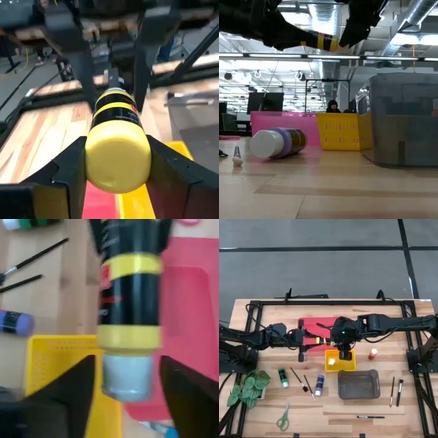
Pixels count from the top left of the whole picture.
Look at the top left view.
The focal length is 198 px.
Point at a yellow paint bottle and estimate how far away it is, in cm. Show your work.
Position in the image: (116, 131)
Edges: (86, 140), (147, 140)
Apparent span = 147 - 86 = 61 px
True span ~ 2.8 cm
Depth = focal length * true span / apparent span = 198 * 2.8 / 61 = 9.1 cm
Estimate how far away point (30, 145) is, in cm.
50.4
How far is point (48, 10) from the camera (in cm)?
15.2
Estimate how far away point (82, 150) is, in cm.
8.5
